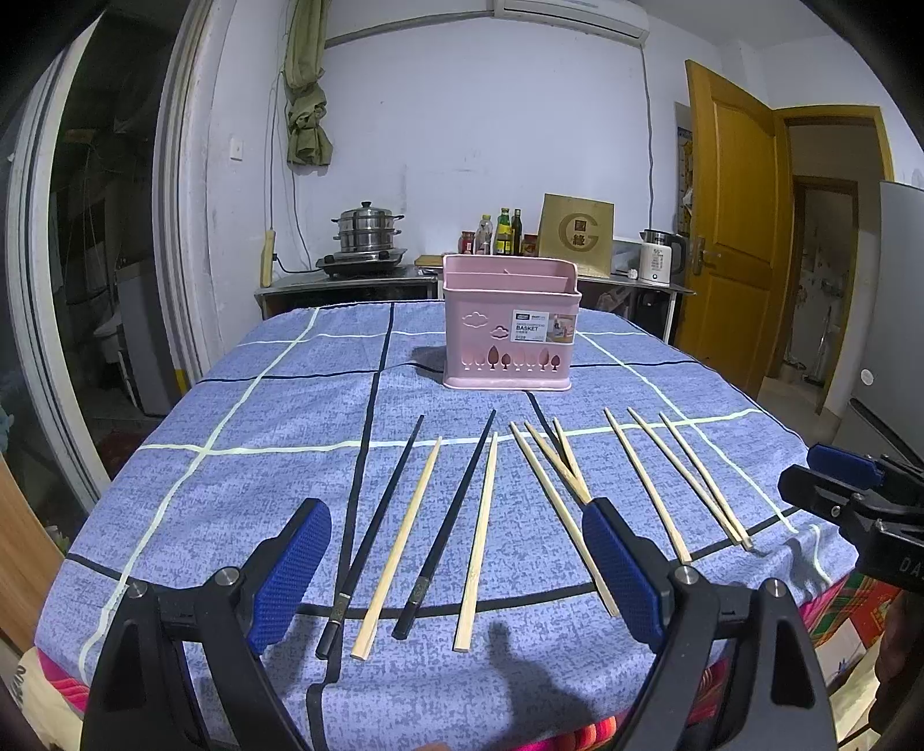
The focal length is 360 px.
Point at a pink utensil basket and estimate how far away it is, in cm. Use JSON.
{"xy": [511, 311], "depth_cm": 35.5}
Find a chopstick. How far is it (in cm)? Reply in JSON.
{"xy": [367, 632], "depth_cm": 14.8}
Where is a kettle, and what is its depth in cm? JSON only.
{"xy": [659, 261], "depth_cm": 121.9}
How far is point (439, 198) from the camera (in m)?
1.53
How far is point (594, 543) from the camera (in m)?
0.10
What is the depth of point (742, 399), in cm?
37.4
